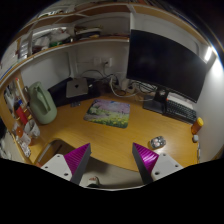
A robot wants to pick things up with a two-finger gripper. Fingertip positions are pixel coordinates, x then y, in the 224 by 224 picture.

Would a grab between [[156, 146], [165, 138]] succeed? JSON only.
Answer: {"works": false, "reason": "finger_hits_object"}

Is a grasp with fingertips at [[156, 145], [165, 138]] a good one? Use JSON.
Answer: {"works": false, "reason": "finger_hits_object"}

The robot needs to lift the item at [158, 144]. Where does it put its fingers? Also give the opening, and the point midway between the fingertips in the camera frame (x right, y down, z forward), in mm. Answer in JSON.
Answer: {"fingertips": [[155, 136], [159, 149]], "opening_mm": 78, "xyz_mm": [242, 166, 398]}

